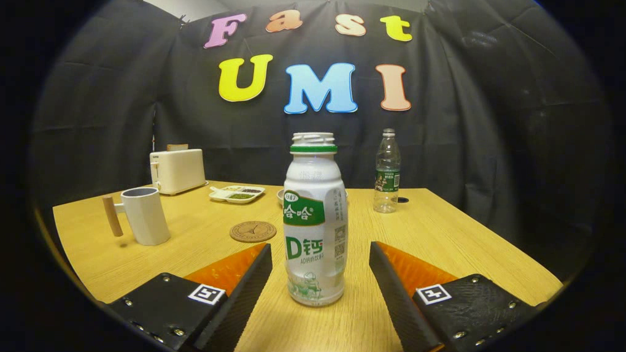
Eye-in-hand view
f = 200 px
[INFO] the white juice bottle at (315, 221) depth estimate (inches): 6
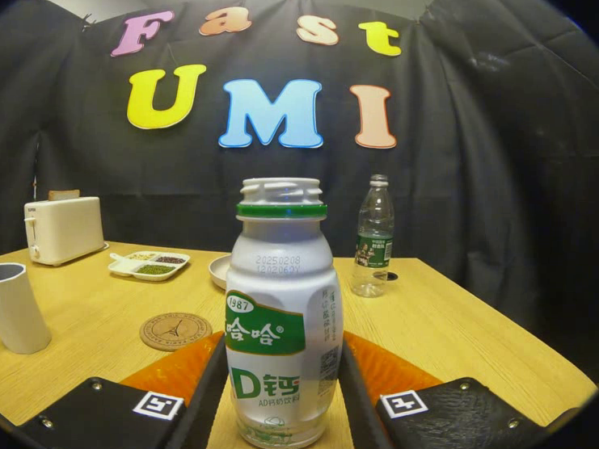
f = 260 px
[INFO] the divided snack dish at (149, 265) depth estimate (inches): 19
